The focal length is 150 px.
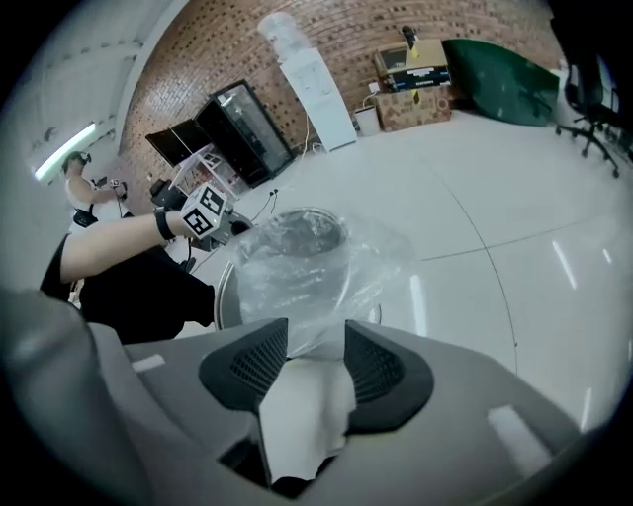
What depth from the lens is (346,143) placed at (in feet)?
3.798

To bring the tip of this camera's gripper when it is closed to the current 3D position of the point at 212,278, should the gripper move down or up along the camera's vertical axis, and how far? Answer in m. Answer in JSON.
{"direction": "down", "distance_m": 0.157}

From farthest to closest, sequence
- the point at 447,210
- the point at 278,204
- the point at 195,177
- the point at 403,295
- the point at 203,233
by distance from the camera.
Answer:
1. the point at 195,177
2. the point at 278,204
3. the point at 447,210
4. the point at 403,295
5. the point at 203,233

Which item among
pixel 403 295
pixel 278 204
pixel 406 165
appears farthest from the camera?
pixel 278 204

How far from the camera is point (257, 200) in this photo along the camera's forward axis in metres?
1.332

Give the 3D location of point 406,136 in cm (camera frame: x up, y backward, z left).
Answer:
(81.2, -84.1, -65.7)

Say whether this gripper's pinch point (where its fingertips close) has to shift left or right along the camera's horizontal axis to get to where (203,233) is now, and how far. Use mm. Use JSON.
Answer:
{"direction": "left", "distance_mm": 229}

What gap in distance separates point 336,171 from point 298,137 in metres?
1.013

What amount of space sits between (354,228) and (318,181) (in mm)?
557

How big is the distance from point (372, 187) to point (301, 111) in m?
1.359

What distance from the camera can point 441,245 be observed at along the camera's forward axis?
1.227ft

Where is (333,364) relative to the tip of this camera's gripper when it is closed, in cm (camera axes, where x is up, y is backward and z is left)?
(-26.4, -23.7, -5.2)

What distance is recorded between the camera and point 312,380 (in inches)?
13.19

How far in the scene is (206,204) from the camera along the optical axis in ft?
0.802

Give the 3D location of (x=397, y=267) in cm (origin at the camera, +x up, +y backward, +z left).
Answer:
(-5.8, -40.9, -23.7)

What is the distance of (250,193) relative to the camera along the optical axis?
5.308 feet

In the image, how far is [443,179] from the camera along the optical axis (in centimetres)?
49.9

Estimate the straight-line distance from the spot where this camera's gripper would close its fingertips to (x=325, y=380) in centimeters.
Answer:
37.6

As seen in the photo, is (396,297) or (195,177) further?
(195,177)

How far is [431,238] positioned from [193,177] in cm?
283.4

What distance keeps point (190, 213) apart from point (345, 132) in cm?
133.5

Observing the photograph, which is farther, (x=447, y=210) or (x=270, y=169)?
(x=270, y=169)

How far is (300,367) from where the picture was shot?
0.373m

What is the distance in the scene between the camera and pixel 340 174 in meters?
0.888

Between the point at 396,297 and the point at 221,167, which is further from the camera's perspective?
the point at 221,167

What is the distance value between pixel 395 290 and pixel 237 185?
2.151 metres

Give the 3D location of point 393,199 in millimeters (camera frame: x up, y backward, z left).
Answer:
(205, -570, -319)
